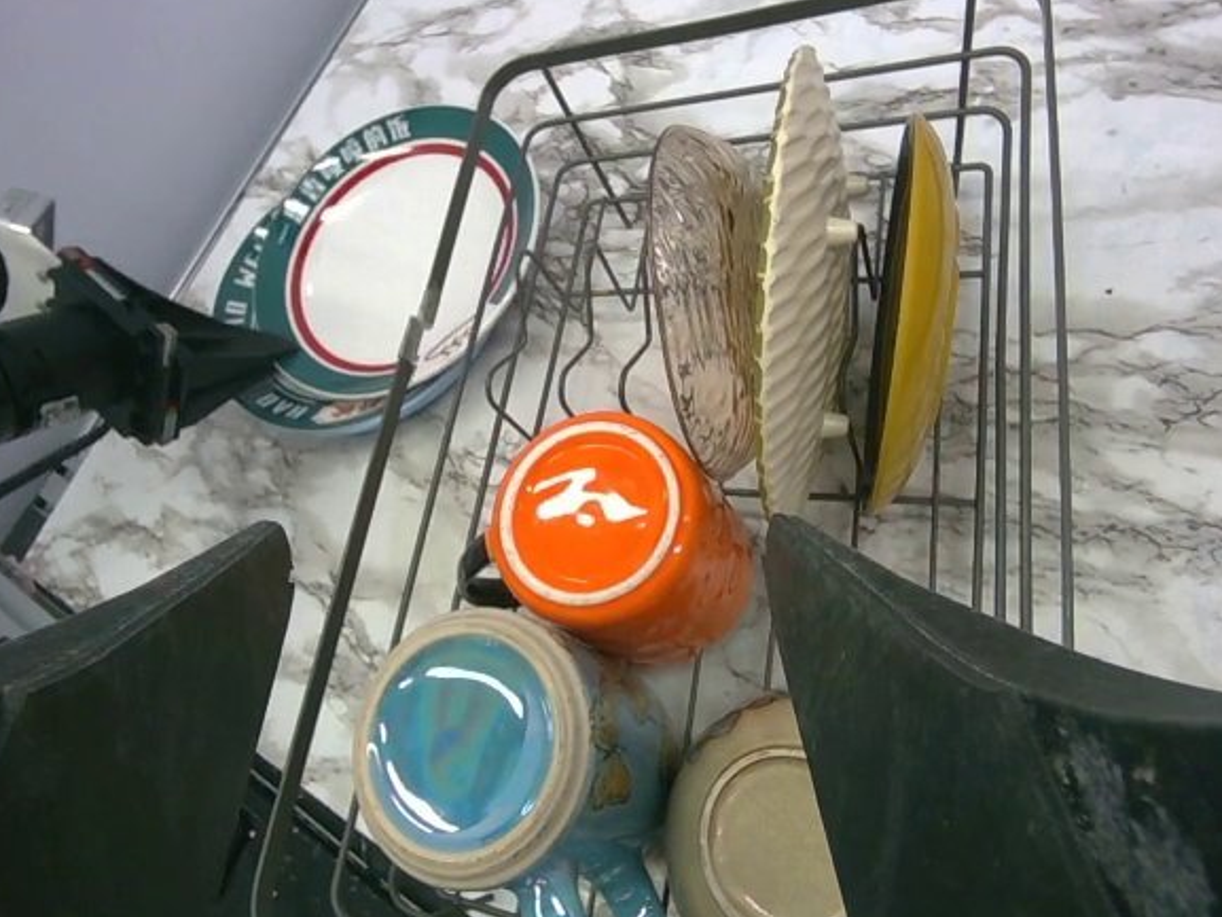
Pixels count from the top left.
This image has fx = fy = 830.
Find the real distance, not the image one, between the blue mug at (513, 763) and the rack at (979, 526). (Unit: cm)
21.5
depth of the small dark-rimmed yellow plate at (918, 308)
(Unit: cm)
25.1
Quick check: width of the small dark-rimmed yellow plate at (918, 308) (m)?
0.023
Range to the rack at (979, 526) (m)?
0.337
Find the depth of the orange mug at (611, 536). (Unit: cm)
29.4
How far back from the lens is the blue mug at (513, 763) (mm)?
246
